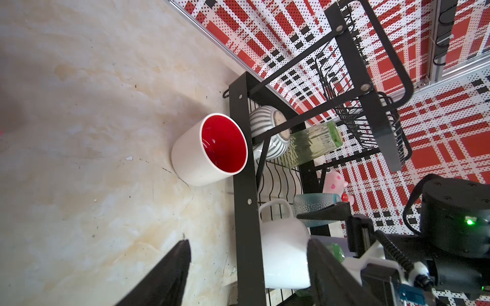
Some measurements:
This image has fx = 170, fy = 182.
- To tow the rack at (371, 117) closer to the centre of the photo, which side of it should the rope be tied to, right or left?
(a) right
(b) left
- (b)
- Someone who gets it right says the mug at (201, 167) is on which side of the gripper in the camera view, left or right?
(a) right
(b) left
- (b)
